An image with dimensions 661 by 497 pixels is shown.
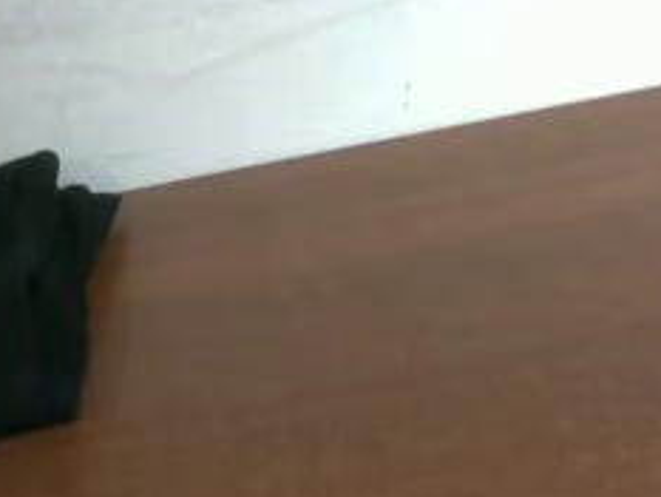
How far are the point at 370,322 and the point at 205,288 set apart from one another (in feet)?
0.33

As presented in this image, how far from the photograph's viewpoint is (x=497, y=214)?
0.54 meters

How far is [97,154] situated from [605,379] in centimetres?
36.5

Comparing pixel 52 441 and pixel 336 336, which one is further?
pixel 336 336

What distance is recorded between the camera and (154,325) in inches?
18.71

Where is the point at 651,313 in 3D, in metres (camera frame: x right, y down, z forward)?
(0.140, 0.030, 0.433)

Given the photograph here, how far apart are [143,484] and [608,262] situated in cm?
25.3

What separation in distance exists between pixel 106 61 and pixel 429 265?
25.2 centimetres

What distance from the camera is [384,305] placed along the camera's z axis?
0.47 m

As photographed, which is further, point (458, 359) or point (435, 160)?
point (435, 160)

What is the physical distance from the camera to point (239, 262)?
523mm

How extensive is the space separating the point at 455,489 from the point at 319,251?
7.93 inches

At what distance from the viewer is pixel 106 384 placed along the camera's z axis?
0.43 meters

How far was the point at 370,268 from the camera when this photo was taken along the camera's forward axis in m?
0.50

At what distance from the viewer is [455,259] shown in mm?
497

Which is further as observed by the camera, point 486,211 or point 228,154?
point 228,154

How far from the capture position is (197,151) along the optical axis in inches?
24.63

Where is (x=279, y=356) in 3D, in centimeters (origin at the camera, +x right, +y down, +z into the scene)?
(-2.5, 5.2, 43.8)

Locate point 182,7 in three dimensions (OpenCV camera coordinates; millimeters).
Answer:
(-94, -151, 580)

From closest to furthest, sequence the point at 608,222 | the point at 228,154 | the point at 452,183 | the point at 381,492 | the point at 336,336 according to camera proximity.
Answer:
the point at 381,492, the point at 336,336, the point at 608,222, the point at 452,183, the point at 228,154

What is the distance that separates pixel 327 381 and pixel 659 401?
134mm

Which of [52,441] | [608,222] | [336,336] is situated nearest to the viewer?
[52,441]

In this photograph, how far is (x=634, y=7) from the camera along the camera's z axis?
2.080 ft
